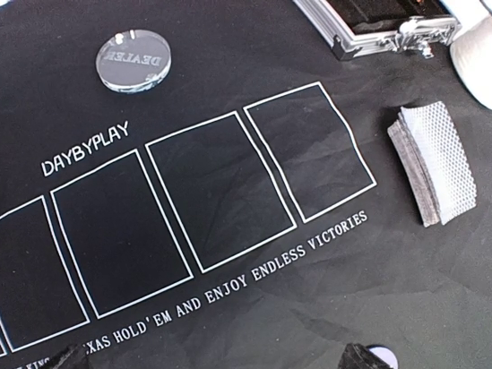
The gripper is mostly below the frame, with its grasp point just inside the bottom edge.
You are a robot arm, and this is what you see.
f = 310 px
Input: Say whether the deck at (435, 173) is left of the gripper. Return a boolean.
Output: False
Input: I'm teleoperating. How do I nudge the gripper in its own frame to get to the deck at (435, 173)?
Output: Right 16.9 cm / up 3.1 cm / forward 12.5 cm
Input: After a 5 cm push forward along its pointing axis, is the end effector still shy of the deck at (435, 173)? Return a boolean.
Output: True
